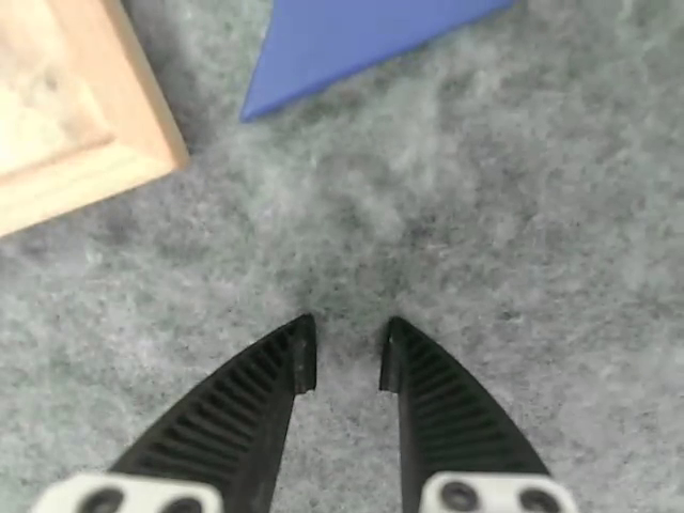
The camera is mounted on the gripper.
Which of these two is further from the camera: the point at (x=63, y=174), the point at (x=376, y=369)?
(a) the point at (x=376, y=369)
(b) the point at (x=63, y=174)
a
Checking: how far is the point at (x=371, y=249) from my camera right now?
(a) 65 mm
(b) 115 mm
b
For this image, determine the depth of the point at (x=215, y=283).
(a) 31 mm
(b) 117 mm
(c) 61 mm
b
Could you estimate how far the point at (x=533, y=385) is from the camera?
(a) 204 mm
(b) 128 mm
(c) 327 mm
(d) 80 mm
b
